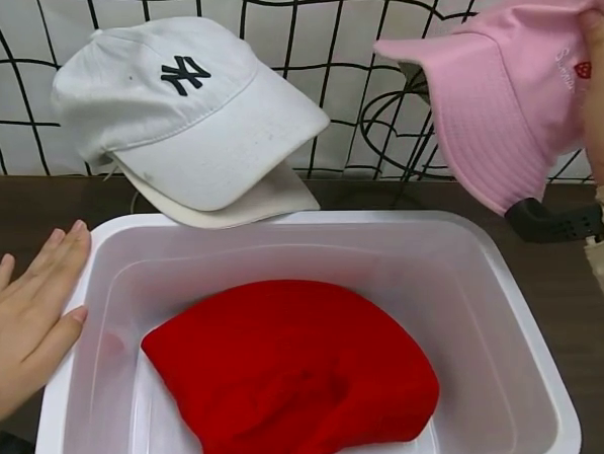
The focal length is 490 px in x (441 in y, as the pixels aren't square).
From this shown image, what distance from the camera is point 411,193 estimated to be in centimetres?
60.0

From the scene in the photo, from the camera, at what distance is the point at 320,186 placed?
70.5 centimetres

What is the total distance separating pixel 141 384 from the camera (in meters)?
0.472

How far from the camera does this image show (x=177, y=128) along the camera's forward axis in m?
0.382

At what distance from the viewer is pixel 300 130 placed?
1.254 ft

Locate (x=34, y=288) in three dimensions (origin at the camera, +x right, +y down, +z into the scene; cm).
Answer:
(-17.5, 4.4, 31.7)

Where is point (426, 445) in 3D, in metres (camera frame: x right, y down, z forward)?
(0.119, 0.231, 0.484)

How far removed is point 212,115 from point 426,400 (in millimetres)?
321

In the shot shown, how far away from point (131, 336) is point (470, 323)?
30.9 centimetres

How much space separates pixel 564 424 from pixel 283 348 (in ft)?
0.737

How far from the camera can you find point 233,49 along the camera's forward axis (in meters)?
0.416

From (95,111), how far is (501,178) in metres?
0.322

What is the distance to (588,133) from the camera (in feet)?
1.108

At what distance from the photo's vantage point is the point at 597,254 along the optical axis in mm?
341

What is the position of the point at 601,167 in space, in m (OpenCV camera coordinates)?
(0.200, -0.044, 0.337)

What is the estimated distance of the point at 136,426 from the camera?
0.450 meters

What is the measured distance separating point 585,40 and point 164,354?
43.5cm

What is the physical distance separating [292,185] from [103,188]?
0.935 feet
